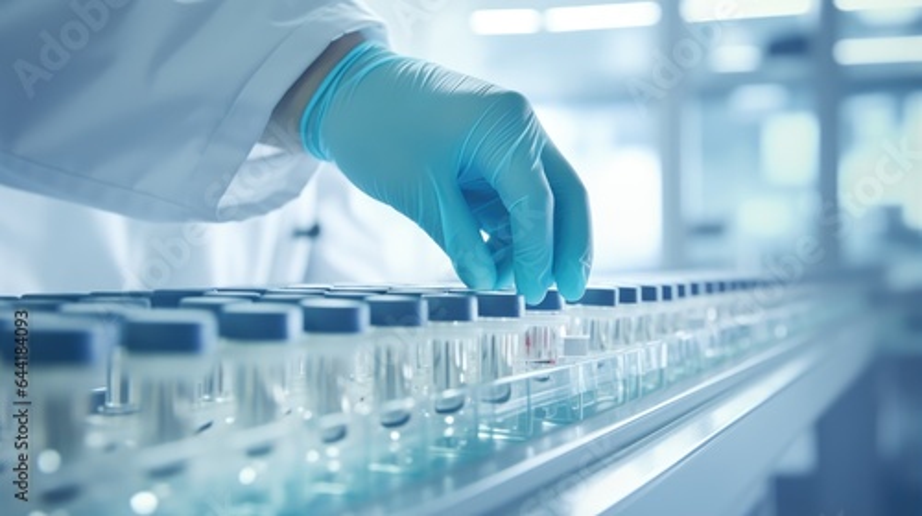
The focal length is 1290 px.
> the depth at the blue latex glove located at [456, 168]? (in inches) No need to be exact.
approximately 25 inches
> The blue vial cap located at [170, 332] — depth? (in inches) No need to be exact.
approximately 15 inches
> Please report the distance between the lens and the spot at pixel [520, 115]. (in inches) No need to be exact.
approximately 24 inches
